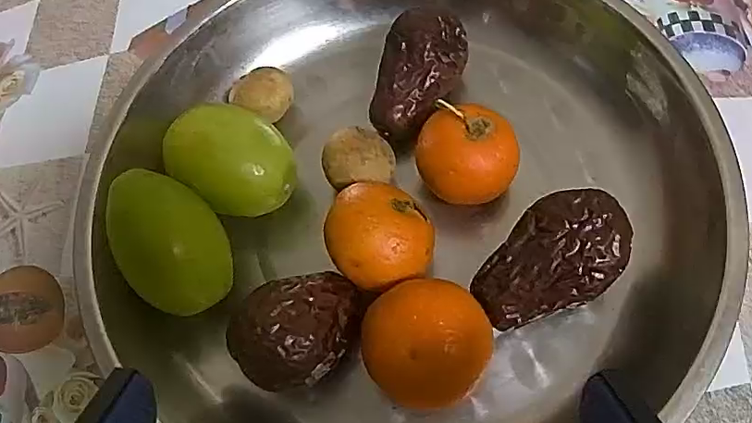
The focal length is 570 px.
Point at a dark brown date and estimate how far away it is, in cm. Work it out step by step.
Location: (569, 245)
Endpoints: (522, 214), (582, 302)
Apparent size = sqrt((582 - 522)^2 + (302 - 214)^2) = 107 px
Real size: about 3.4 cm
Depth = focal length * real size / apparent size = 570 * 3.4 / 107 = 18.1 cm
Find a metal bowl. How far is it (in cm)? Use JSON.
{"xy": [605, 103], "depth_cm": 21.6}
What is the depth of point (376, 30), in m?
0.251
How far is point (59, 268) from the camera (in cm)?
22.2
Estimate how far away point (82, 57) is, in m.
0.277
